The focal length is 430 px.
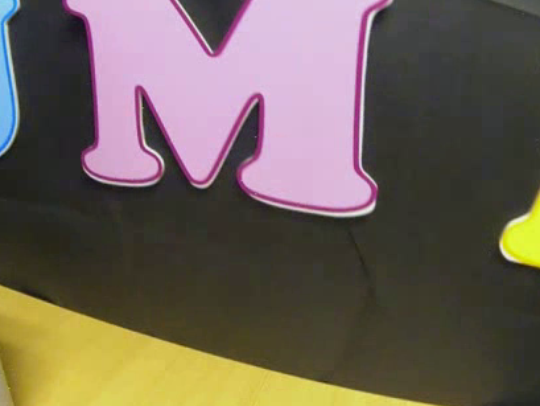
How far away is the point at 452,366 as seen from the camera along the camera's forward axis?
19.53 inches

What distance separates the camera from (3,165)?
526mm

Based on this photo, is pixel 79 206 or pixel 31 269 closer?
pixel 79 206

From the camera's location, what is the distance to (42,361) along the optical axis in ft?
1.750

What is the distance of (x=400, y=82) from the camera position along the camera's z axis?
372 millimetres

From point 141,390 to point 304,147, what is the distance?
421mm

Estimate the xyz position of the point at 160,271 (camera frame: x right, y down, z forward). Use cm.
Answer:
(-14.6, 10.4, 54.8)

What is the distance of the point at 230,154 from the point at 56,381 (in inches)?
17.13

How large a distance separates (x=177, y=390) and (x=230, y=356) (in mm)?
103

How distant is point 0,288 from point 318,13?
0.775 meters

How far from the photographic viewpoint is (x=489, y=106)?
1.183 feet

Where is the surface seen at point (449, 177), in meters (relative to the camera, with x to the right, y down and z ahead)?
(0.182, -0.034, 0.398)

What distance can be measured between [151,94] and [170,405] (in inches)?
17.46

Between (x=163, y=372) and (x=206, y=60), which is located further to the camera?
(x=163, y=372)

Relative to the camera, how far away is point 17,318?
2.056ft

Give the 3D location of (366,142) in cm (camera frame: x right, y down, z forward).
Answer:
(9.6, -6.8, 40.4)

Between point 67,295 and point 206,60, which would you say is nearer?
point 206,60

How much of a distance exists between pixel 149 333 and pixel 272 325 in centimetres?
21.5

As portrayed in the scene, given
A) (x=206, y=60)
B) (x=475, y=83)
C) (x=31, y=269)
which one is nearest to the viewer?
(x=475, y=83)

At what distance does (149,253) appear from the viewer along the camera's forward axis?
1.758 feet

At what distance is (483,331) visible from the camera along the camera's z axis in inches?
18.05

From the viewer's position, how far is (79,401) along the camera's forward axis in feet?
1.543

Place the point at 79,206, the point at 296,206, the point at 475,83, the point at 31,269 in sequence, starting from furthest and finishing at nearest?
the point at 31,269 > the point at 79,206 > the point at 296,206 > the point at 475,83
